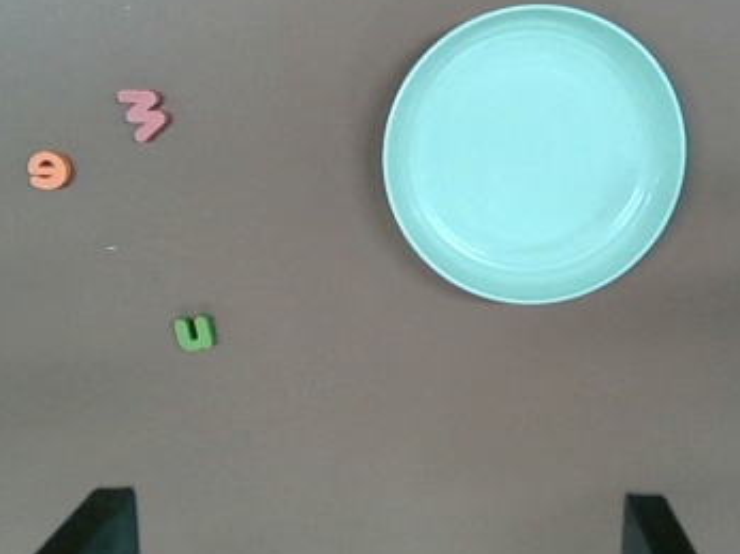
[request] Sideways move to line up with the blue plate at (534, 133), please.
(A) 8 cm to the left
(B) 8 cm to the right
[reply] B
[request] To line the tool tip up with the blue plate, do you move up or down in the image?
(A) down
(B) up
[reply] B
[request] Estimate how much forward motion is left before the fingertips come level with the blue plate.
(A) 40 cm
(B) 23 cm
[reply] A
